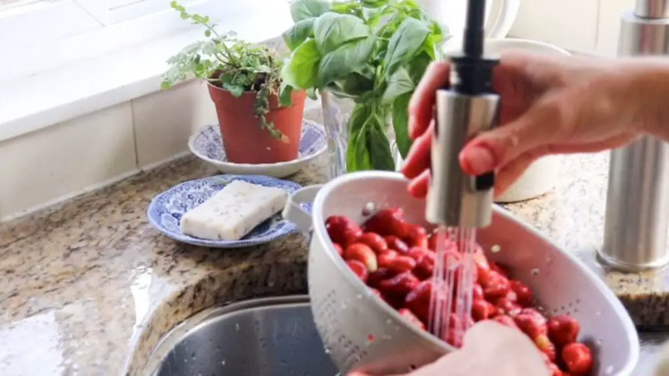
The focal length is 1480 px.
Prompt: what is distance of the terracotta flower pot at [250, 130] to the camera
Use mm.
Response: I'd estimate 1447 mm.

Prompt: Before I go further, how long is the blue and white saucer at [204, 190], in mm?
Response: I'd say 151 mm.

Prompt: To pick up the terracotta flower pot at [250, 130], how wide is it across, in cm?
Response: I'd put it at 8.6 cm.

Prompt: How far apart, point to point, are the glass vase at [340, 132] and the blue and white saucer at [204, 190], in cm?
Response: Roughly 14.6 cm in a straight line.

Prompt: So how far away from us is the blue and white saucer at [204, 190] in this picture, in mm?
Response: Estimated at 1419 mm.

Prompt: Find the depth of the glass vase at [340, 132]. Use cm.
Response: Close to 138.4 cm.

